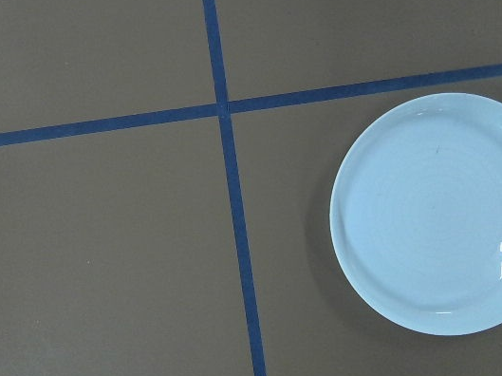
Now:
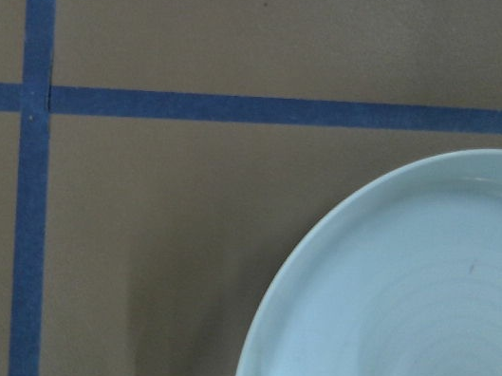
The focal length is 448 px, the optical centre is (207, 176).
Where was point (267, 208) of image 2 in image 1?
[323, 145]
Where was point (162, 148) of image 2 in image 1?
[270, 126]
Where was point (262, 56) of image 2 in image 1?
[309, 74]
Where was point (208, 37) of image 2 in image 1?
[282, 70]
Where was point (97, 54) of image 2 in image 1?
[233, 89]
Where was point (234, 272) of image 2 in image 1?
[313, 177]
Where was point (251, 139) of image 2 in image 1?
[311, 114]
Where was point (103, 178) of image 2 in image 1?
[246, 145]
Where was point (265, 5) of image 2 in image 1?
[307, 48]
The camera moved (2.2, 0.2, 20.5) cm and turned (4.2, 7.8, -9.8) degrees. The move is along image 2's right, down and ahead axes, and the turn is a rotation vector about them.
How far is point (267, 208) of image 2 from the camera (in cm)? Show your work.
In image 1: (323, 145)
Lens distortion: small
With the camera's turn undone = (323, 145) rotated by (-4.2, -7.8, 9.8) degrees = (261, 193)
Shift in y = 193 − 208 = -15 px
Pixels from centre = 193 − 176 = 17 px
Depth = (focal length × move down − pixels from centre × move ahead) ÷ shift = (448 × 0.2 − 17 × 20.5) ÷ (-15) = (89.6 − 348.5) ÷ (-15) = -258.9 ÷ (-15) = 17.3 cm
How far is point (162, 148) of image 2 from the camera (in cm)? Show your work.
In image 1: (270, 126)
Lens distortion: small
With the camera's turn undone = (270, 126) rotated by (-4.2, -7.8, 9.8) degrees = (213, 165)
Shift in x = 213 − 162 = 51 px
Pixels from centre = 213 − 207 = 6 px
Depth = (focal length × move right − pixels from centre × move ahead) ÷ shift = (448 × 2.2 − 6 × 20.5) ÷ 51 = (985.6 − 123) ÷ 51 = 862.6 ÷ 51 = 16.9 cm
